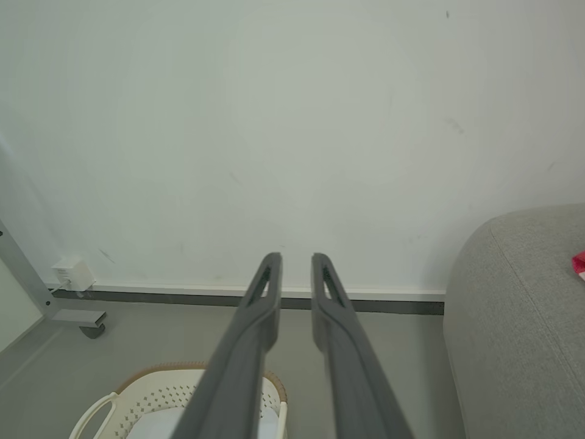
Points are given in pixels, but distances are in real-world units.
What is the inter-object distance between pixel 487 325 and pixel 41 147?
97.9 centimetres

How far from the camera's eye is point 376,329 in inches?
26.49

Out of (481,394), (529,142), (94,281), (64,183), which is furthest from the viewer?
(94,281)

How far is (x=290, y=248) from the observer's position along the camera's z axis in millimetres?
697

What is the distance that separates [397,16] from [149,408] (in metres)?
0.76

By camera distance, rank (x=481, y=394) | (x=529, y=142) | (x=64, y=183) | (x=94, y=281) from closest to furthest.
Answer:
1. (x=481, y=394)
2. (x=529, y=142)
3. (x=64, y=183)
4. (x=94, y=281)

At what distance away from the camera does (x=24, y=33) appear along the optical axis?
0.61 metres

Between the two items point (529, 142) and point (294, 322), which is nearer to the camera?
point (529, 142)

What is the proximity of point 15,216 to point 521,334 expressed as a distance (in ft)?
4.03

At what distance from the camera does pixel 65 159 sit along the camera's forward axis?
0.73m

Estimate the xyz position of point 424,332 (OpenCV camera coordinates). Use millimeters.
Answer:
(297, 255, 642)

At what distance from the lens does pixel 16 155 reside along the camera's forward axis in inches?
30.21

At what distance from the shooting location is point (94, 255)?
87.7 cm

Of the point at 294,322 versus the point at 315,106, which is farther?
the point at 294,322

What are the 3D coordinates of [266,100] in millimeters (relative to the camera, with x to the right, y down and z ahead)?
(-48, -215, 558)

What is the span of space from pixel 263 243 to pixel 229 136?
0.823 feet

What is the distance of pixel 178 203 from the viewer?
0.71 metres

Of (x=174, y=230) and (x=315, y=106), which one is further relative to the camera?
(x=174, y=230)

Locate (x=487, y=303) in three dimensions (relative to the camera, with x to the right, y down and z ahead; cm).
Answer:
(22.9, 9.8, 33.3)

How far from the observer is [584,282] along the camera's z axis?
0.26 meters

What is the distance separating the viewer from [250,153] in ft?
2.01

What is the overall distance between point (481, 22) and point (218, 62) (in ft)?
1.38

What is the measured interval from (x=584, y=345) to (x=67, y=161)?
974 millimetres
